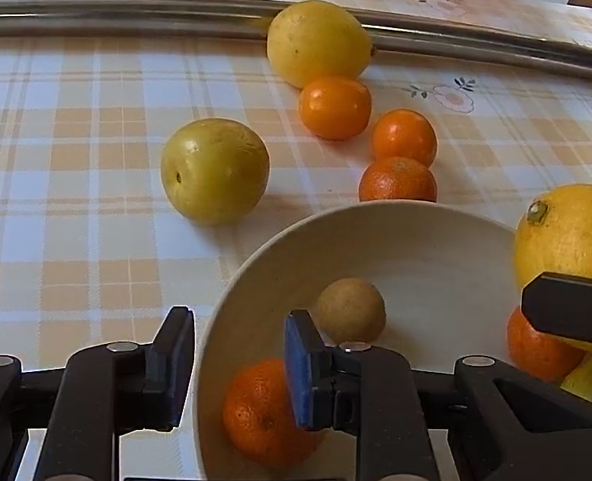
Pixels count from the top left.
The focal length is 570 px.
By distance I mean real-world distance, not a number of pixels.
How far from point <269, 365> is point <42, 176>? around 5.8 in
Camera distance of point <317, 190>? around 11.2 in
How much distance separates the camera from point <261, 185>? around 9.5 in
